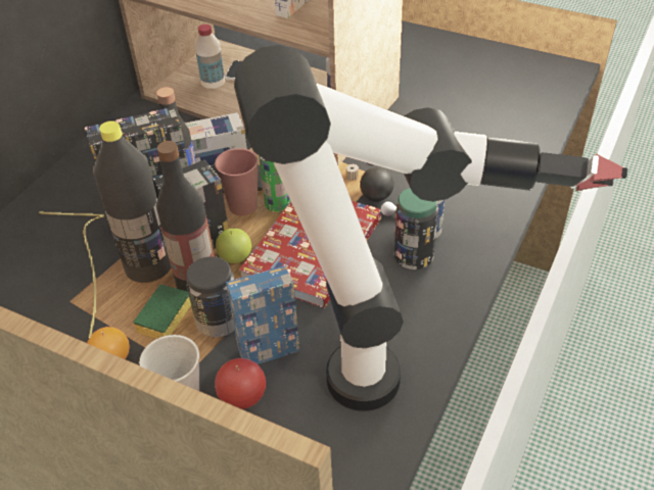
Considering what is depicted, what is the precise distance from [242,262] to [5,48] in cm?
58.5

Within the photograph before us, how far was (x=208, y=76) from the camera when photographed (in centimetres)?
178.6

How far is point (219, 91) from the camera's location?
1.80 metres

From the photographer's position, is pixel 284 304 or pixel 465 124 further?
pixel 465 124

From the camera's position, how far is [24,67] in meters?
1.50

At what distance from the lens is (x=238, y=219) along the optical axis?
151.4cm

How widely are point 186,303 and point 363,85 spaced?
0.58 m

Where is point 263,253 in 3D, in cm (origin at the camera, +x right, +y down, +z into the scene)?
(-11.5, 1.6, 141.5)

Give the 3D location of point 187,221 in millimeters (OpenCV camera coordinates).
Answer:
(-222, -38, 1257)

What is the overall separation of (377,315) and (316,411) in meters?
0.23

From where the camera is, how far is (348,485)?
112.1 cm

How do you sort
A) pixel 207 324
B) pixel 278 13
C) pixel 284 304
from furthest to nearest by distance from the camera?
pixel 278 13, pixel 207 324, pixel 284 304

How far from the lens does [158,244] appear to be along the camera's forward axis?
4.482 ft

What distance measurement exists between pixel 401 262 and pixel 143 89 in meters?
0.77

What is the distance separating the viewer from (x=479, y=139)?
1045mm

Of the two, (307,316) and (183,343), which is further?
(307,316)

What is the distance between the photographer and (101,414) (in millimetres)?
752
